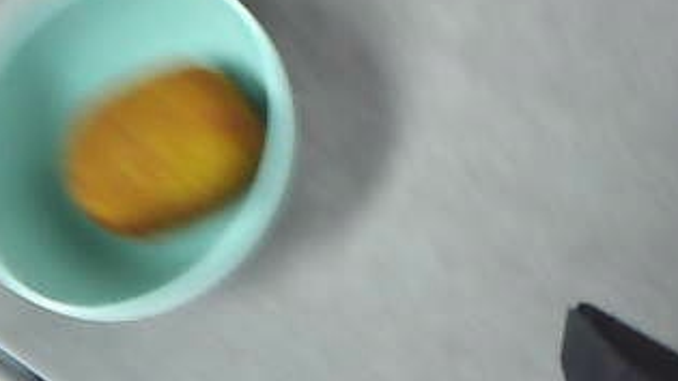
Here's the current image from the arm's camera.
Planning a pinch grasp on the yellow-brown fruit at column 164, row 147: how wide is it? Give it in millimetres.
68
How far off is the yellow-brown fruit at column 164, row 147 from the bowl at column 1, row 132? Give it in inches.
2.6
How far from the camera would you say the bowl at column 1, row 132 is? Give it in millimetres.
344
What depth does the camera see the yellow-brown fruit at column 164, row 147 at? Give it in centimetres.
31.7
